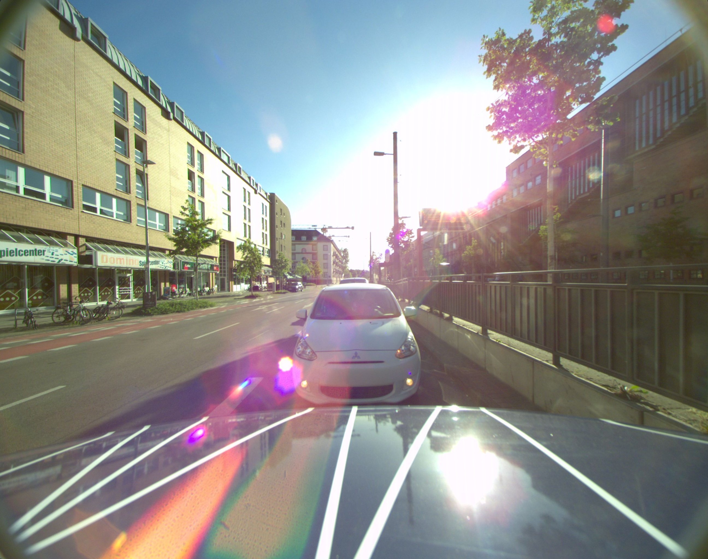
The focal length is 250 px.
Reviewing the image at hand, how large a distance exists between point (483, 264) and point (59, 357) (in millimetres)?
53151

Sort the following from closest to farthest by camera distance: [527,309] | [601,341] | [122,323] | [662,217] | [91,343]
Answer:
[601,341], [527,309], [91,343], [122,323], [662,217]

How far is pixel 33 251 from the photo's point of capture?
1303cm

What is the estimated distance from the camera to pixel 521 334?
9.81 ft

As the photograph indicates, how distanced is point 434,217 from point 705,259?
87.3 feet

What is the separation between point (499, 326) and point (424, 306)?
12.8 ft

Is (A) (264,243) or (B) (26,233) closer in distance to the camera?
(B) (26,233)

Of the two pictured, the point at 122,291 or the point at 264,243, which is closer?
the point at 122,291

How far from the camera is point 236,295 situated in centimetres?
2978

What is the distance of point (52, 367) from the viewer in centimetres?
547

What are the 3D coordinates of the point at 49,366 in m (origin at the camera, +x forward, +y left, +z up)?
(5.54, 6.81, -1.87)

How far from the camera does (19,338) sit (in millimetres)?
8840

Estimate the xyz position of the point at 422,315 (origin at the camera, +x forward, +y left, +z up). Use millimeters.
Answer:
(6964, -1883, -938)

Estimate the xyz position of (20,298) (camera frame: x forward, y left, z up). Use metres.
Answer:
(13.61, 18.32, -0.88)

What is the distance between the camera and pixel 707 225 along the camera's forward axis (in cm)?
1908

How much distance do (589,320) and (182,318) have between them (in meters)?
15.6

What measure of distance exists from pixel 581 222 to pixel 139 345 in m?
41.2

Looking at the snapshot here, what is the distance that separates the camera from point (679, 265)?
817 inches

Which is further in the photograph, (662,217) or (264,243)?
(264,243)

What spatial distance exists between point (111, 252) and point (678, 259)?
145 ft

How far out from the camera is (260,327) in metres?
9.48

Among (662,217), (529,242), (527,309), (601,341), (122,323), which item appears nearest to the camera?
(601,341)

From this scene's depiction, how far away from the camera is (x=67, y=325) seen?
36.1ft
